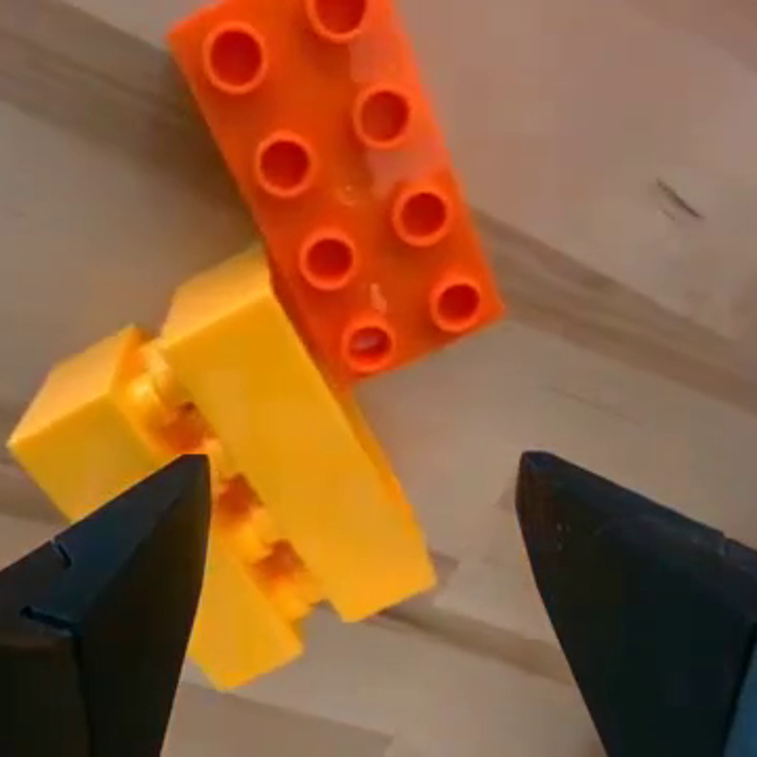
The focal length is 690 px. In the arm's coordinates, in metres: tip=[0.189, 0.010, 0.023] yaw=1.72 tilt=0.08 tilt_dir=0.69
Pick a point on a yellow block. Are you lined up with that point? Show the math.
Yellow block: at (247, 474)
Going straight down, the gripper lands at: (380, 483)
Offset right in the picture ≈ -0.022 m
Offset up in the picture ≈ 0.002 m
Picture right, in the arm's axes = (cos(yaw), sin(yaw)) = (cos(1.72), sin(1.72)) = (-0.149, 0.989)
Picture up, in the arm's axes = (-sin(yaw), cos(yaw)) = (-0.989, -0.149)
Move = offset right × picture right + offset up × picture up = -0.022 × (-0.149, 0.989) + 0.002 × (-0.989, -0.149) = (0.001, -0.022) m
New position = tip + move = (0.189, 0.010) + (0.001, -0.022) = (0.190, -0.012) m
Distance to move = √(0.001² + (-0.022)²) = 0.022 m
Lined up (within 0.02 m)? 0.022 ≥ 0.02, so no
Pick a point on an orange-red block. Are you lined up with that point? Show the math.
Orange-red block: at (348, 179)
Going straight down, the gripper lands at: (380, 483)
Offset right in the picture ≈ -0.006 m
Offset up in the picture ≈ 0.046 m
Picture right, in the arm's axes = (cos(yaw), sin(yaw)) = (cos(1.72), sin(1.72)) = (-0.149, 0.989)
Picture up, in the arm's axes = (-sin(yaw), cos(yaw)) = (-0.989, -0.149)
Move = offset right × picture right + offset up × picture up = -0.006 × (-0.149, 0.989) + 0.046 × (-0.989, -0.149) = (-0.045, -0.013) m
New position = tip + move = (0.189, 0.010) + (-0.045, -0.013) = (0.144, -0.003) m
Distance to move = √((-0.045)² + (-0.013)²) = 0.047 m
Lined up (within 0.02 m)? 0.047 ≥ 0.02, so no
